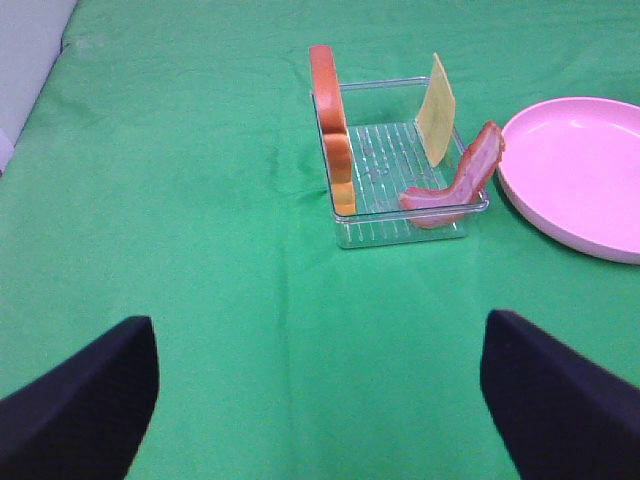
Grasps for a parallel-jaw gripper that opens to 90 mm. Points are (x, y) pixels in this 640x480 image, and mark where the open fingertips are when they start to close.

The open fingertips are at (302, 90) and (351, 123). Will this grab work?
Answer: No

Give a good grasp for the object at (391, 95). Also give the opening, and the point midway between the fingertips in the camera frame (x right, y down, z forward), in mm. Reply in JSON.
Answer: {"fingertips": [[302, 133], [359, 126]], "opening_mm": 49, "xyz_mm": [11, -73, 412]}

